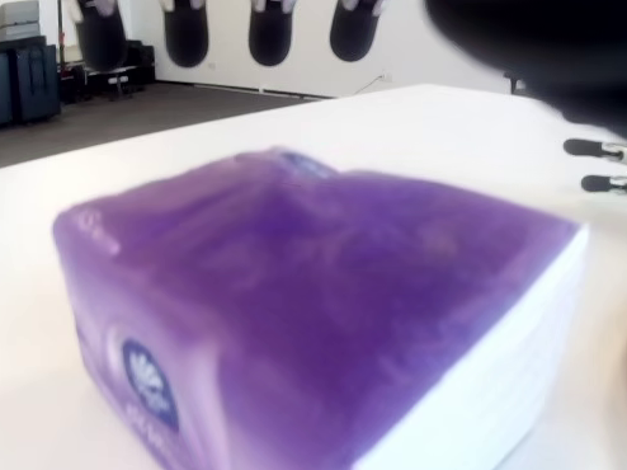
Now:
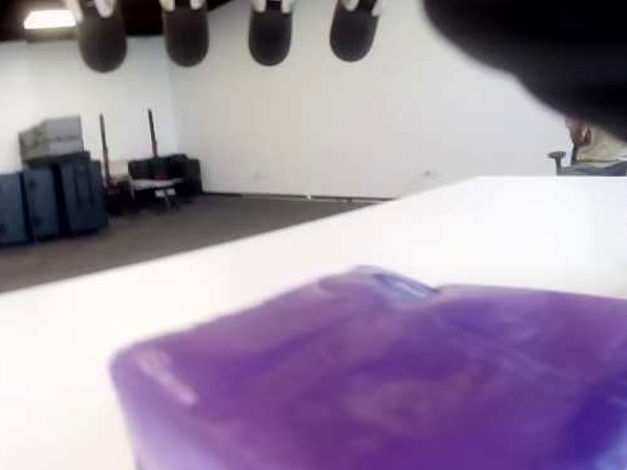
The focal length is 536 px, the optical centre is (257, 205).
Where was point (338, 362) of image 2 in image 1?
[239, 223]
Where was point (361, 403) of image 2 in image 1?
[251, 254]
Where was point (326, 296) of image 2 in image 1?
[237, 167]
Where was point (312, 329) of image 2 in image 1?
[223, 197]
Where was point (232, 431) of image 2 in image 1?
[146, 272]
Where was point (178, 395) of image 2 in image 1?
[106, 247]
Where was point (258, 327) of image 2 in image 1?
[178, 193]
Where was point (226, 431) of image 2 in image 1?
[141, 272]
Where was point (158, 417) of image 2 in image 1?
[89, 266]
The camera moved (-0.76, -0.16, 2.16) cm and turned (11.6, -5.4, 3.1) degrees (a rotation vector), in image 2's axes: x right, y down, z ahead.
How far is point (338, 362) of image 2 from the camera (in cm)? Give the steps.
Same point in image 1: (239, 223)
Lens distortion: too large to triangulate
Depth ≈ 10.2 cm
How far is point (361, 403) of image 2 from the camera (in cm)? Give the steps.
Same point in image 1: (251, 254)
Lens distortion: too large to triangulate
Depth ≈ 8.6 cm
